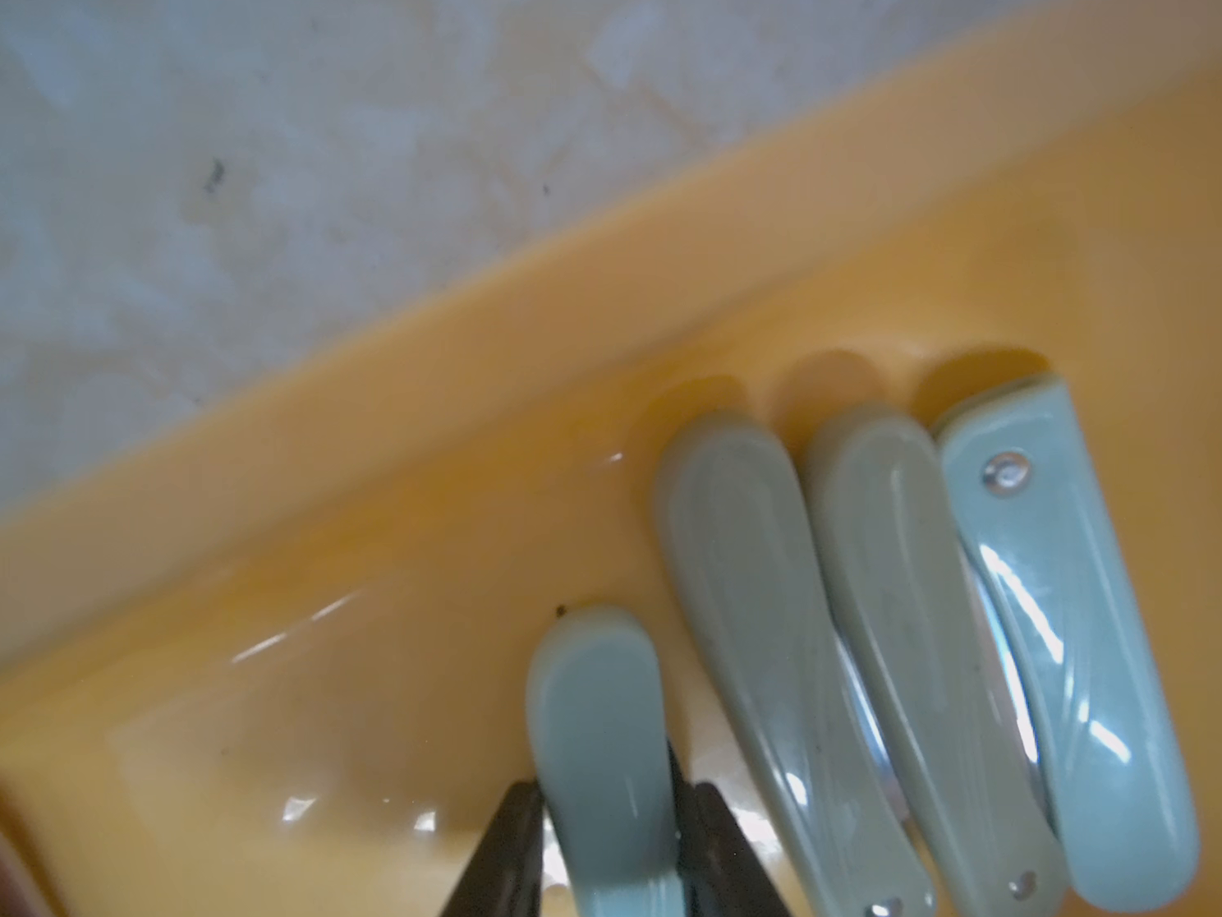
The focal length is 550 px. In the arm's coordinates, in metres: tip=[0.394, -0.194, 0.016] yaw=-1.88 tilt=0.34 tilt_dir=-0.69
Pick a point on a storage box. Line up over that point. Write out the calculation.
Storage box: at (384, 476)
Where the gripper would land: (590, 790)
Error right in the picture: about -0.031 m
Error up in the picture: about 0.051 m
Picture right, in the arm's axes = (cos(yaw), sin(yaw)) = (cos(-1.88), sin(-1.88)) = (-0.304, -0.953)
Picture up, in the arm's axes = (-sin(yaw), cos(yaw)) = (0.953, -0.304)
Move = error right * picture right + error up * picture up = -0.031 * (-0.304, -0.953) + 0.051 * (0.953, -0.304) = (0.058, 0.014) m
Goal = tip + move = (0.394, -0.194) + (0.058, 0.014) = (0.452, -0.180) m
Distance to move = sqrt(0.058^2 + 0.014^2) = 0.060 m
Already lined up (within 0.02 m)? 0.060 >= 0.02, so no
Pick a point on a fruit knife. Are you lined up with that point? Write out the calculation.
Fruit knife: at (594, 699)
Where the gripper would land: (590, 790)
Error right in the picture: about 0.000 m
Error up in the picture: about 0.021 m
Picture right, in the arm's axes = (cos(yaw), sin(yaw)) = (cos(-1.88), sin(-1.88)) = (-0.304, -0.953)
Picture up, in the arm's axes = (-sin(yaw), cos(yaw)) = (0.953, -0.304)
Move = error right * picture right + error up * picture up = 0.000 * (-0.304, -0.953) + 0.021 * (0.953, -0.304) = (0.020, -0.006) m
Goal = tip + move = (0.394, -0.194) + (0.020, -0.006) = (0.414, -0.200) m
Distance to move = sqrt(0.020^2 + (-0.006)^2) = 0.021 m
Lined up (within 0.02 m)? 0.021 >= 0.02, so no
